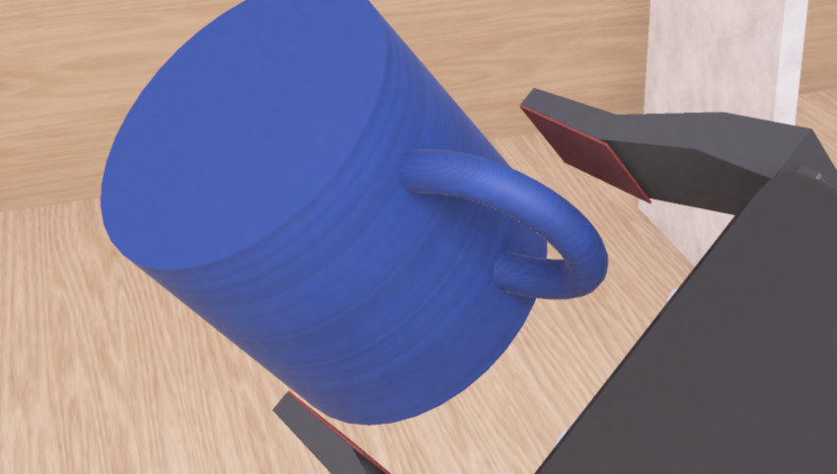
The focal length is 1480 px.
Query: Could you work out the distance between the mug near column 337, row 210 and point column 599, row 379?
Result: 2.07 m
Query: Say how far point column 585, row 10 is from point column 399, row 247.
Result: 3.00 m
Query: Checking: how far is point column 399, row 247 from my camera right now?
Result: 0.34 m
